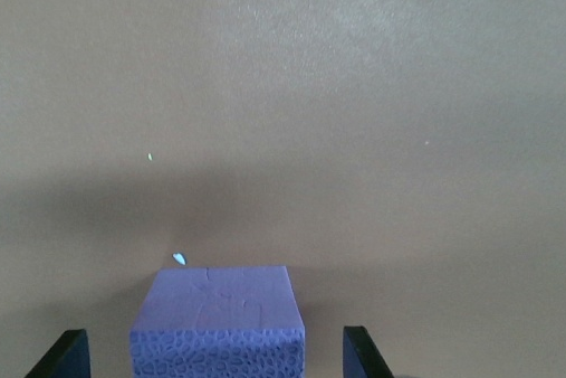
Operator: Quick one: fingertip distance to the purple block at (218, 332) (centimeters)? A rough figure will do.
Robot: 2 centimeters
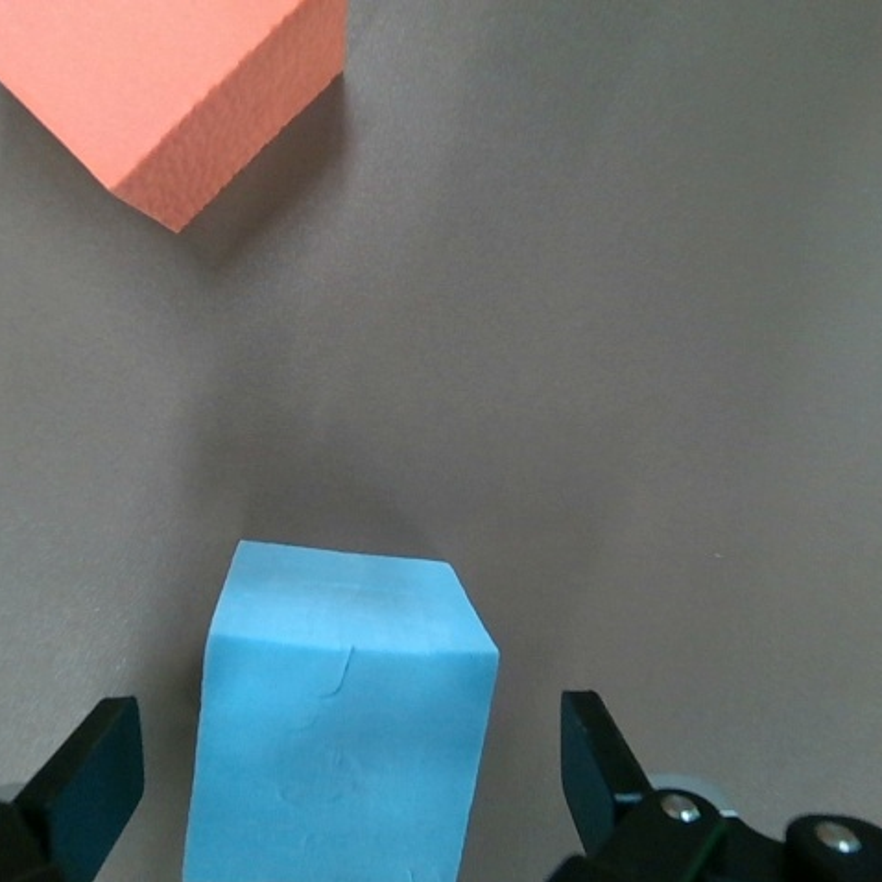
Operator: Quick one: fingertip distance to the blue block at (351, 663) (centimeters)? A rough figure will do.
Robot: 3 centimeters
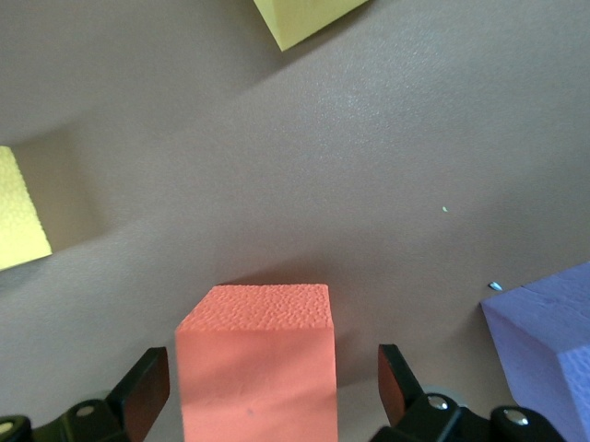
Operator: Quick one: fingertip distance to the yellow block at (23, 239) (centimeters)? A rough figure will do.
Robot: 13 centimeters
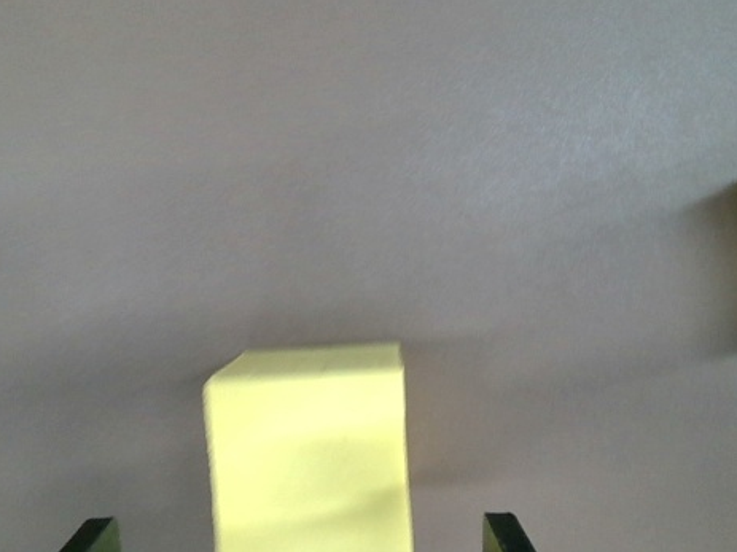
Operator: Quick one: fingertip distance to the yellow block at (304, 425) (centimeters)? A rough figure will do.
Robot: 3 centimeters
